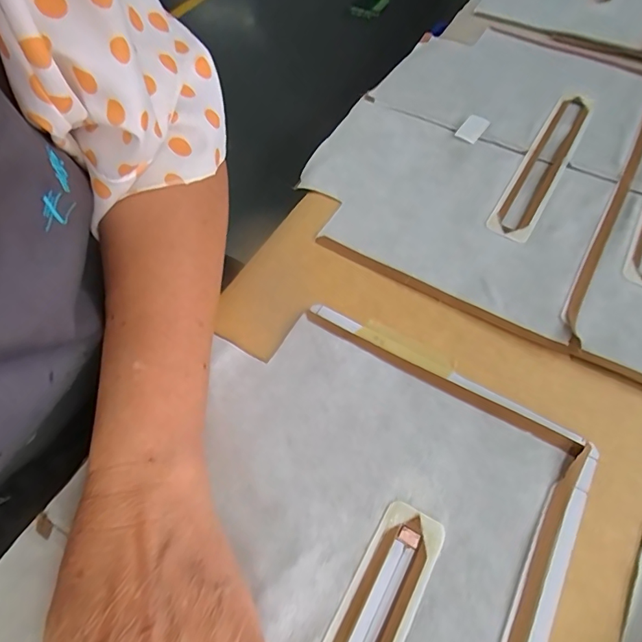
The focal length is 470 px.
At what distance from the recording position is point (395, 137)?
1.341 feet

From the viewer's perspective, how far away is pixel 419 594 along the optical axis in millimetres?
230

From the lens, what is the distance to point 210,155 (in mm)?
275

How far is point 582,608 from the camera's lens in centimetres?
22.9

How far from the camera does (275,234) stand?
360 millimetres

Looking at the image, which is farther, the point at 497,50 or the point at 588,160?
the point at 497,50

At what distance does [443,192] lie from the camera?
375 millimetres

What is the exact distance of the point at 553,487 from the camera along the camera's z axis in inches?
10.02

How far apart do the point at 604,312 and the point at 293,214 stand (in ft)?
0.761

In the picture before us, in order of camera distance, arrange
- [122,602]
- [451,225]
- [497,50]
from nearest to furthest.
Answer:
[122,602] < [451,225] < [497,50]

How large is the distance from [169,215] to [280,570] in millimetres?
194

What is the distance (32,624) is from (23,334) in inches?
5.55

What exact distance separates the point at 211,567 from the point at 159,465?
0.051m

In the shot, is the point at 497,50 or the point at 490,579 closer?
the point at 490,579

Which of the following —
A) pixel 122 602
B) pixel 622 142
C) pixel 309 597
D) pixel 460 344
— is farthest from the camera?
pixel 622 142

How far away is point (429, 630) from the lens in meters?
0.223

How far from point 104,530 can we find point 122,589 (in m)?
0.026

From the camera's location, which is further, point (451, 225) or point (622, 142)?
point (622, 142)

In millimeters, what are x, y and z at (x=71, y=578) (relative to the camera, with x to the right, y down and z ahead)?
(-106, 109, 199)

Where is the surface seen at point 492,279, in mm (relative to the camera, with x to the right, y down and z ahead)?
(119, -29, 325)

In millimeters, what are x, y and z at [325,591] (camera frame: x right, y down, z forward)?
(2, 133, 232)

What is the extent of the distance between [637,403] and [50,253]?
1.069 ft

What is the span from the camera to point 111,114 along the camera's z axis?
8.20 inches
